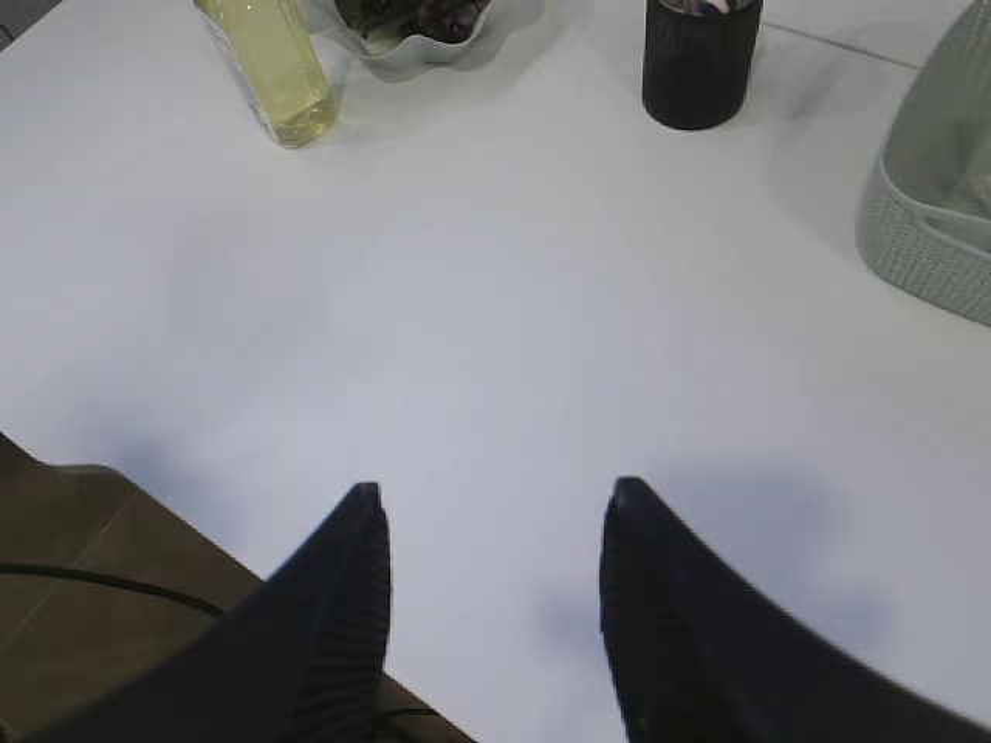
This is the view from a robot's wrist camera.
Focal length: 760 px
1. Please report the left/right offset of the basket seen at (x=923, y=223) from the gripper.
A) left 0.247 m B) right 0.247 m
B)
2. Please report the distance between the lens and the basket seen at (x=923, y=223).
A) 0.884 m B) 0.428 m
B)
